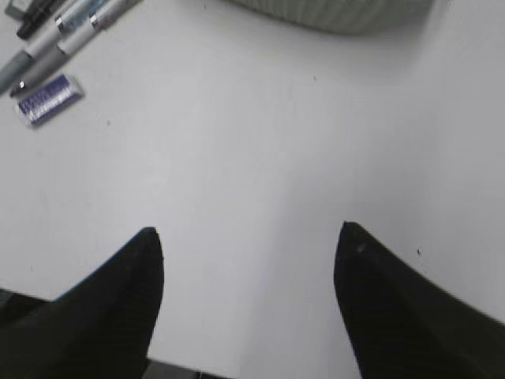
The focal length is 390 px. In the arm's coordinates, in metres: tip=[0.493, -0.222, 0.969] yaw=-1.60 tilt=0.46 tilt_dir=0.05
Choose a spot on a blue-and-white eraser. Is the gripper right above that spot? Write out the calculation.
Blue-and-white eraser: at (47, 98)
Where the gripper would land: (255, 215)
Gap right in the image ≈ -0.155 m
Gap up in the image ≈ 0.090 m
Image right, in the arm's axes = (cos(yaw), sin(yaw)) = (cos(-1.60), sin(-1.60)) = (-0.029, -1.000)
Image up, in the arm's axes = (-sin(yaw), cos(yaw)) = (1.000, -0.029)
Move = gap right × image right + gap up × image up = -0.155 × (-0.029, -1.000) + 0.090 × (1.000, -0.029) = (0.094, 0.152) m
New position = tip + move = (0.493, -0.222) + (0.094, 0.152) = (0.587, -0.070) m
Length of the move = √(0.094² + 0.152²) = 0.179 m
Lined up (within 0.02 m)? 0.179 ≥ 0.02, so no
